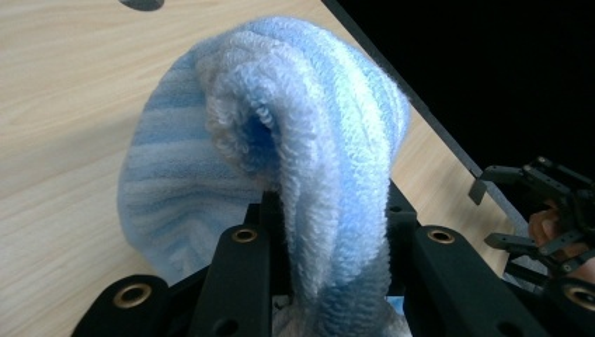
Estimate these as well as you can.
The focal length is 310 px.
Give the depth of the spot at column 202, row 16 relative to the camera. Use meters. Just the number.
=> 0.349
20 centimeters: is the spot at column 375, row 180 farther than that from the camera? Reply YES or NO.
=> NO
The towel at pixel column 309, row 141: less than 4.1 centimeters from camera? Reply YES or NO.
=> NO
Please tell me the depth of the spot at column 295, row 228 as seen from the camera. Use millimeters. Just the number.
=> 73
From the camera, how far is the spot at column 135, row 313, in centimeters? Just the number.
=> 5.3
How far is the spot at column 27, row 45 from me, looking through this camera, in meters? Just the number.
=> 0.252
